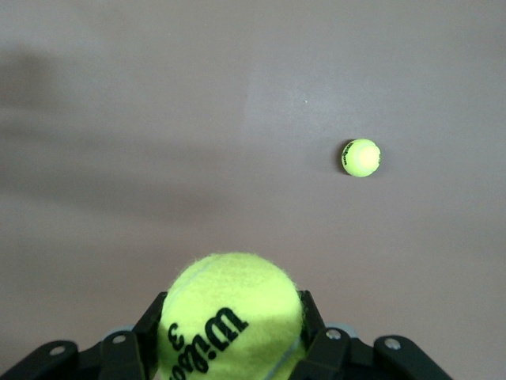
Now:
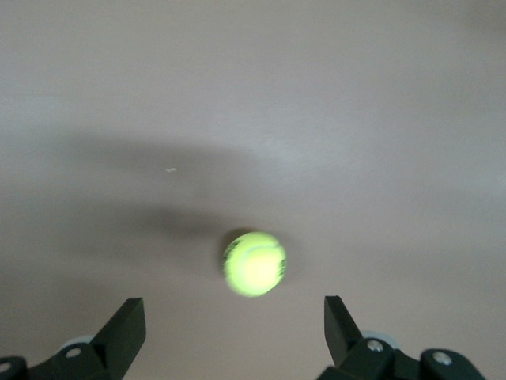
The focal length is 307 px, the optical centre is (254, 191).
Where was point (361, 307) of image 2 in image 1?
[428, 191]
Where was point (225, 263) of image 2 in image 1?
[343, 157]
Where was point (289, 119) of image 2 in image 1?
[381, 64]
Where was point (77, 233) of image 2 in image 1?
[249, 144]
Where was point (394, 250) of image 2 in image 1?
[451, 151]
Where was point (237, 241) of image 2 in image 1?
[350, 144]
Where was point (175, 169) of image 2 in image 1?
[308, 101]
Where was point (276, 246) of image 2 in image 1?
[375, 145]
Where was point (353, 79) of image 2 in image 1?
[424, 35]
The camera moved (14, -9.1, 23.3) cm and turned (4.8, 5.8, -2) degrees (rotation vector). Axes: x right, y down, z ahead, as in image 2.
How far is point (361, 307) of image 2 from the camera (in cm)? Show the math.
Same point in image 1: (428, 191)
Lens distortion: small
Corrected for the turn = (428, 191) rotated by (-4.8, -5.8, 2) degrees = (389, 221)
Parallax in y = 221 − 307 = -86 px
Pixels from centre = 221 − 191 = 30 px
Depth = (focal length × move down − pixels from centre × move ahead) ÷ parallax = (307 × (-9.1) − 30 × 23.3) ÷ (-86) = (-2793.7 − 699) ÷ (-86) = -3492.7 ÷ (-86) = 40.6 cm
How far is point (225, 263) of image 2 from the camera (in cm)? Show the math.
Same point in image 1: (343, 157)
Lens distortion: small
Corrected for the turn = (343, 157) rotated by (-4.8, -5.8, 2) degrees = (310, 186)
Parallax in x = 310 − 225 = 85 px
Pixels from centre = 310 − 254 = 56 px
Depth = (focal length × move right − pixels from centre × move ahead) ÷ parallax = (307 × 14 − 56 × 23.3) ÷ 85 = (4298 − 1304.8) ÷ 85 = 2993.2 ÷ 85 = 35.2 cm
